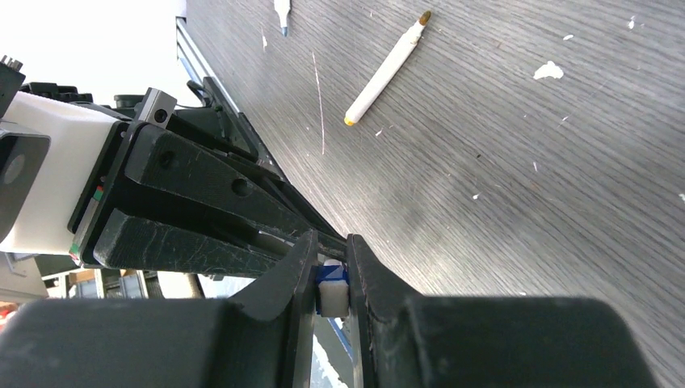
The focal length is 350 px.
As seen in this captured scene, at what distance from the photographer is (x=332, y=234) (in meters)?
0.184

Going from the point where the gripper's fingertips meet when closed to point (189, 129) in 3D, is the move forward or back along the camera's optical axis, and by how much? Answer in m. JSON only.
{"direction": "forward", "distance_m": 0.021}

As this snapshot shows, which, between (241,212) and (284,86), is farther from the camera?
(284,86)

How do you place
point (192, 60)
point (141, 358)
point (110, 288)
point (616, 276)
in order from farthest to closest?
point (110, 288), point (192, 60), point (616, 276), point (141, 358)

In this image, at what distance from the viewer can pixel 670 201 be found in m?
0.111

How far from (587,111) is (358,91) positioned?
139mm

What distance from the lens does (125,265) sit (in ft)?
0.444

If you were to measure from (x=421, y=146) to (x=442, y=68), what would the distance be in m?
0.042

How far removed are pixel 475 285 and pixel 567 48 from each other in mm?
115

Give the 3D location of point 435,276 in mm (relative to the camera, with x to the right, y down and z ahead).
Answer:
(57, 46, 204)

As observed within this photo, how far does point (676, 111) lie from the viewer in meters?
0.107

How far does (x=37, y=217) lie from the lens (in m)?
0.127

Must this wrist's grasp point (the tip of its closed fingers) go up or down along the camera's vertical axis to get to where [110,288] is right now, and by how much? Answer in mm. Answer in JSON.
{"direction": "down", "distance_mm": 1007}

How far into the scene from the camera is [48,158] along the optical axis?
12.4 centimetres

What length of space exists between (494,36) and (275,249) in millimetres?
138

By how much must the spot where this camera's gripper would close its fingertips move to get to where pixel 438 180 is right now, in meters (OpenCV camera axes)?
(0.057, -0.028, 0.040)

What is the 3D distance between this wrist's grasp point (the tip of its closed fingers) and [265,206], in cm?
3.5

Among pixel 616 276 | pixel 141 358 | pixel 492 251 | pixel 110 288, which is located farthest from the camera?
pixel 110 288

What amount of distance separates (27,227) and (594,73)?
0.212m

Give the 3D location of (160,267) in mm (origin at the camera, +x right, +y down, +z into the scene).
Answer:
(-74, 29, 144)

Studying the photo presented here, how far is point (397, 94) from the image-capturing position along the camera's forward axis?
0.205 m

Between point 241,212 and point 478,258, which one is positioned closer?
point 241,212

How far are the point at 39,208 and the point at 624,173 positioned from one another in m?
0.209

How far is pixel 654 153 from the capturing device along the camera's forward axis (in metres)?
0.112

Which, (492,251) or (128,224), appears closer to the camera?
(128,224)

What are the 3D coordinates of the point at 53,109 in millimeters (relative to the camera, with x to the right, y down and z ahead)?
(-102, -32, 123)

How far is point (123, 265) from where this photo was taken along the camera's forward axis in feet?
0.442
